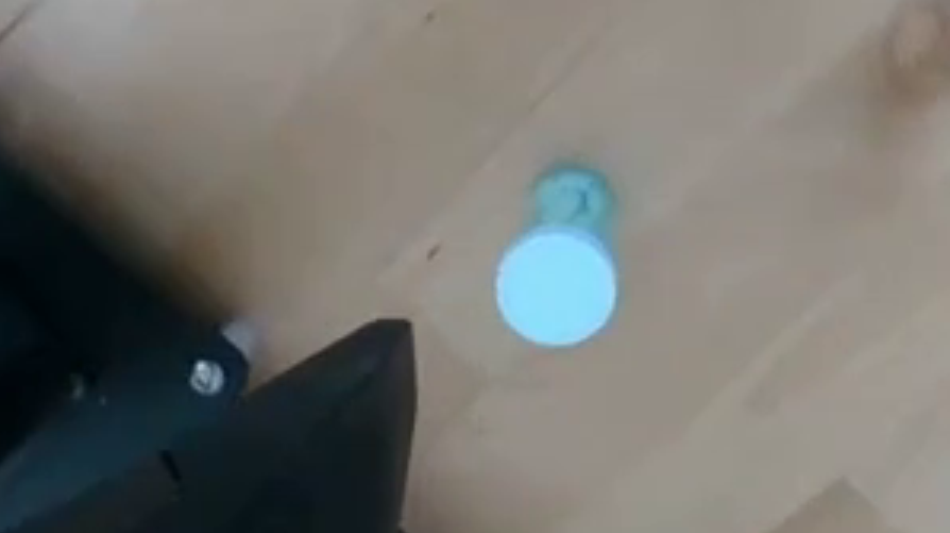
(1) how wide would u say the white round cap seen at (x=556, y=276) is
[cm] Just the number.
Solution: 2.7
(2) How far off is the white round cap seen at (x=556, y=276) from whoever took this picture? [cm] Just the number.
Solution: 22.8
